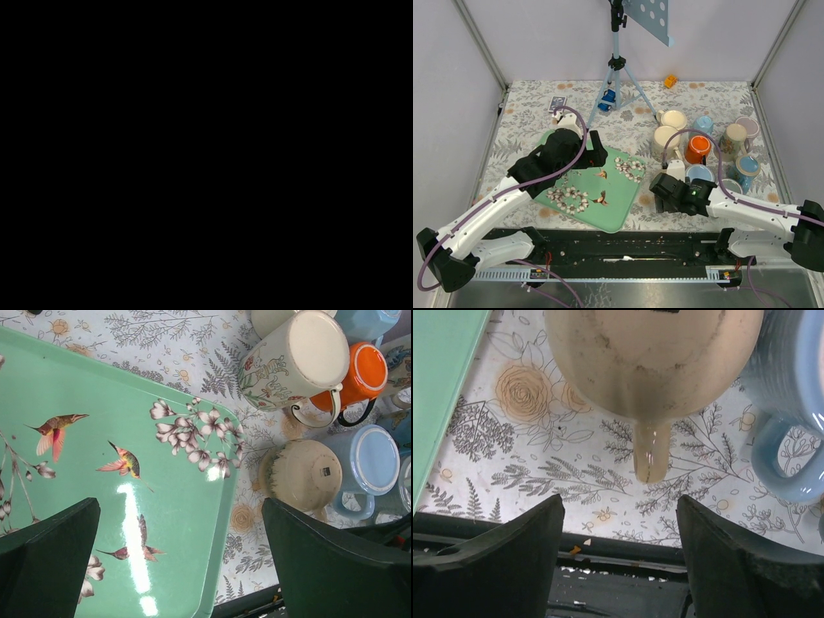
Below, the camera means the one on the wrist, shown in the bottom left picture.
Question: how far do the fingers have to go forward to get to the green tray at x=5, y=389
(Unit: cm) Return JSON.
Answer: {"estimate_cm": 18.1}

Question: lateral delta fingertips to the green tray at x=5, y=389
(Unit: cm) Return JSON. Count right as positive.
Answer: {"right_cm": -19.9}

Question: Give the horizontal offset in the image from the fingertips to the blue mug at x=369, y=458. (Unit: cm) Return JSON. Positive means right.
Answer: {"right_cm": 26.0}

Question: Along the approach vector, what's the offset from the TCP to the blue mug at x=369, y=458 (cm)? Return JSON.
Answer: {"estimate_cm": 17.8}

